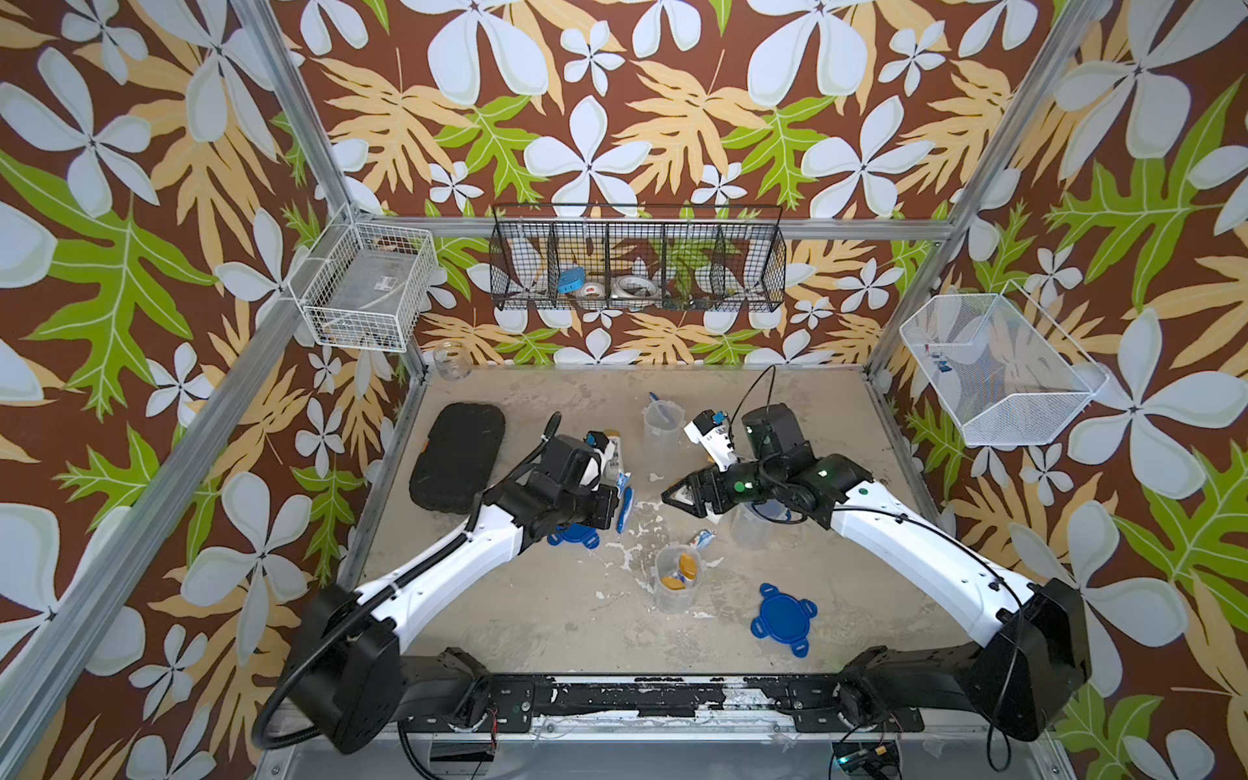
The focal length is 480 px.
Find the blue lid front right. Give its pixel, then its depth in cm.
(785, 618), 84.0 cm
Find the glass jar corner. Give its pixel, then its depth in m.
(454, 359), 1.240 m
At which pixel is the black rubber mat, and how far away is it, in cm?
(454, 467), 96.4 cm
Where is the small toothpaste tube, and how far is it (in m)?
(704, 537), 0.931 m
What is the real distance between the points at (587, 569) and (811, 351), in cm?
79.5
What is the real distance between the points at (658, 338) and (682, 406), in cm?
29.2
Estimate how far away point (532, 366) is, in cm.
126.4
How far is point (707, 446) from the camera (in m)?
0.705
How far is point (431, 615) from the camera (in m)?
0.478
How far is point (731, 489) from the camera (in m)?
0.679
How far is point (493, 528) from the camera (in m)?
0.551
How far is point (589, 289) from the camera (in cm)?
97.8
